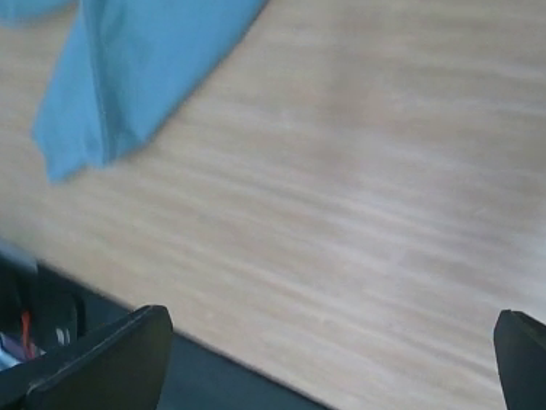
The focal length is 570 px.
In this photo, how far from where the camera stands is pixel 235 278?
371 mm

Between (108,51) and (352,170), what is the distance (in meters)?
0.186

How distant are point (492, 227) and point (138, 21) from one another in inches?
10.18

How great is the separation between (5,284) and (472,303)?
40.2 cm

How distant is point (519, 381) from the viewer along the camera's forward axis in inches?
4.79

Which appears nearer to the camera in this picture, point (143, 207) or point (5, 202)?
point (143, 207)

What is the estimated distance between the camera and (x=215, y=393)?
15.54 inches

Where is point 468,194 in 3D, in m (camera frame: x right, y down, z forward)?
(0.096, -0.006, 0.271)

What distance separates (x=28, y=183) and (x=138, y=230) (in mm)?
131

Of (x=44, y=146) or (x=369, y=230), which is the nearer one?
(x=369, y=230)

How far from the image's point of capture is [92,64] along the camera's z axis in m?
0.391

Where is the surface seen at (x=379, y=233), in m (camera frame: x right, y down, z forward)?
(0.058, 0.015, 0.304)

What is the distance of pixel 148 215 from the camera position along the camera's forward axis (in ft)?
1.350

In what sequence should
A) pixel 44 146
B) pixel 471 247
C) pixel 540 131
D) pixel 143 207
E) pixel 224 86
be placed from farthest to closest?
pixel 44 146 > pixel 143 207 > pixel 224 86 > pixel 471 247 > pixel 540 131

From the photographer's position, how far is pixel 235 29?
0.340 meters

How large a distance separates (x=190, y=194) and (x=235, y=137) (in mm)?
55

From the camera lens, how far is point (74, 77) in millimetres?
412

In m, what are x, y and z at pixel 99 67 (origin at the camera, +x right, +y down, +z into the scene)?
(-0.110, -0.087, 0.387)

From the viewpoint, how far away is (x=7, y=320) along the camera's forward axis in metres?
0.507

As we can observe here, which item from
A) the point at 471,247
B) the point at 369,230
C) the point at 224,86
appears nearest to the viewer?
the point at 471,247

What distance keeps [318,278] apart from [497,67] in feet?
0.496

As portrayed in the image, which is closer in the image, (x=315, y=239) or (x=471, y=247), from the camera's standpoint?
(x=471, y=247)

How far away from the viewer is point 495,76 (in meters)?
0.256
